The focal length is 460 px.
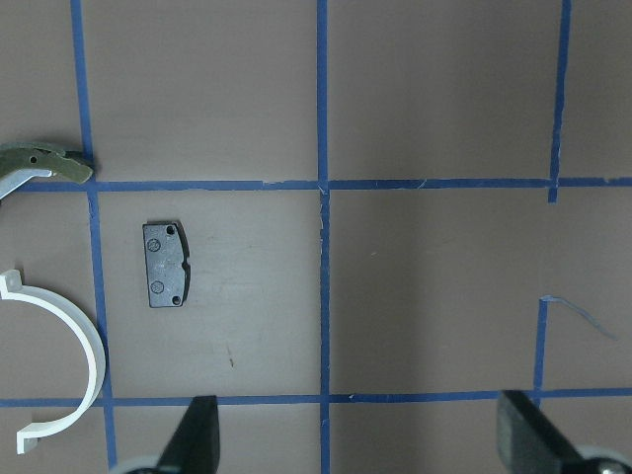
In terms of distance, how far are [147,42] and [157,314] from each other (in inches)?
11.00

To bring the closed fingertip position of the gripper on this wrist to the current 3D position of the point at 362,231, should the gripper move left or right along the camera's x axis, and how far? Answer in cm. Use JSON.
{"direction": "right", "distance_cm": 3.5}

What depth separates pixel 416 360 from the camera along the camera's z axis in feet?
1.678

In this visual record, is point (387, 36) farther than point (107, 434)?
No

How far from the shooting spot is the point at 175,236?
1.557 ft

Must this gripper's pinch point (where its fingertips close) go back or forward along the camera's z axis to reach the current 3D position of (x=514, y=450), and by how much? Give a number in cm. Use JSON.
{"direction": "back", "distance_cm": 2.9}

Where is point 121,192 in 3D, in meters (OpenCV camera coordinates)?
(-0.204, -0.048, 0.475)

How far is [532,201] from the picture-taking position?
48.6 cm

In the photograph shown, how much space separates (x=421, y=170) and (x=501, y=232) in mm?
110

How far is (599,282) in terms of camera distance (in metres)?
0.502

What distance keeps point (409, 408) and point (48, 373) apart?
1.322 feet

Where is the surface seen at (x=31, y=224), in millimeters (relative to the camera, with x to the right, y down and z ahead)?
(-301, -15, 478)

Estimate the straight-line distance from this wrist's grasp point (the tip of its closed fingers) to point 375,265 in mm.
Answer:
338

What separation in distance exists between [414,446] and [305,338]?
7.15 inches

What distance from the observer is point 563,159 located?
18.90 inches

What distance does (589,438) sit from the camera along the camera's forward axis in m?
0.531

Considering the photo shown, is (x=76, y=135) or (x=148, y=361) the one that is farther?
(x=148, y=361)

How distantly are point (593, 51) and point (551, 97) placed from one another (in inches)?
2.40

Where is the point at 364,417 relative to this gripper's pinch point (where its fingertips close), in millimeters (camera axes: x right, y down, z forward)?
(40, 145, 360)

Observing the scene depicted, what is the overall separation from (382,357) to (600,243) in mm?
267

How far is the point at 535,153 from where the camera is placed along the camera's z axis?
0.478 meters

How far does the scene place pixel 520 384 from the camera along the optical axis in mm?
519

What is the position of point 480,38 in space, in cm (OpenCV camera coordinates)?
(16.2, -20.2, 45.9)

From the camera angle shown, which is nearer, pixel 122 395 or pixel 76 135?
pixel 76 135

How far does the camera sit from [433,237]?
490 millimetres
